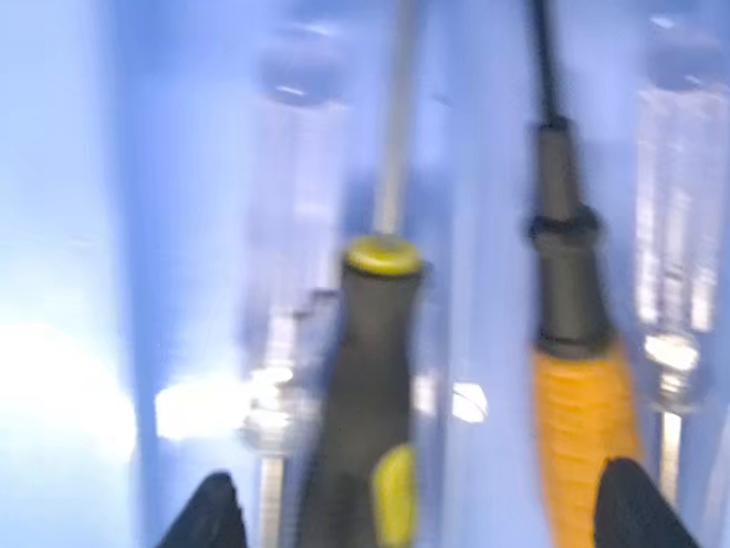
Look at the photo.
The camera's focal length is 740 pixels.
[request] Quick one: pixel (29, 1) or pixel (40, 448), which is farther out from the camera?
[reply] Pixel (40, 448)
[request] Give the depth of pixel (645, 154) relative to the camera. (in millimetres)
[reply] 171 millimeters
[request] Which is nearer to us in this shot, pixel (644, 52) or pixel (23, 379)?
[reply] Pixel (644, 52)
[request] How far does pixel (645, 154) sit from pixel (636, 450)? (in millimetres)
[reply] 71 millimeters
[request] Depth reading at pixel (158, 509)? (in millimetres)
[reply] 202 millimeters
[request] Checking: how far is pixel (636, 450) from my camera right now? (in millimetres)
[reply] 196 millimeters
